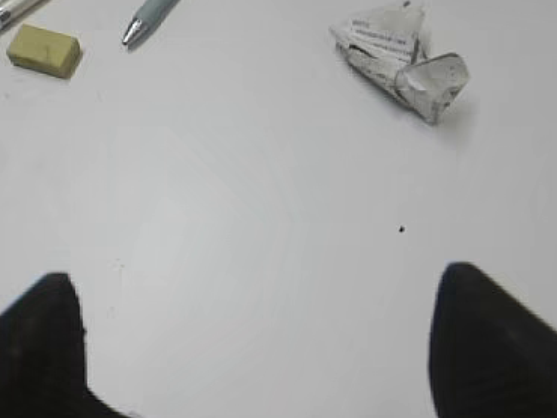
Euclidean distance, fingertips → the waste paper at 401,60?
Answer: roughly 282 mm
